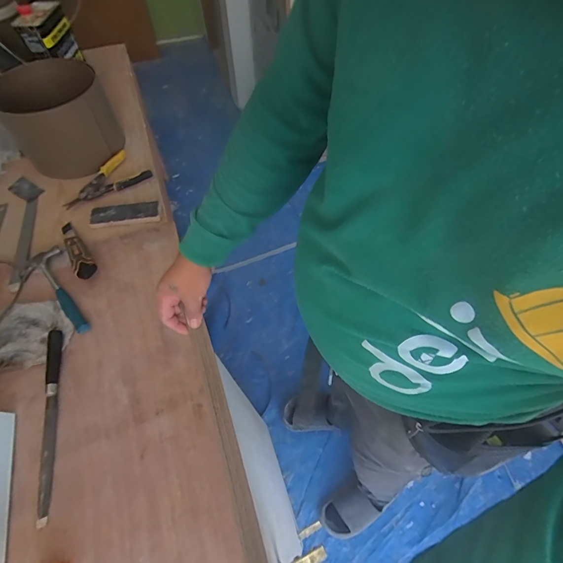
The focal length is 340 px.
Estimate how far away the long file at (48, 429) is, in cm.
60.9
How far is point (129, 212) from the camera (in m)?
0.867
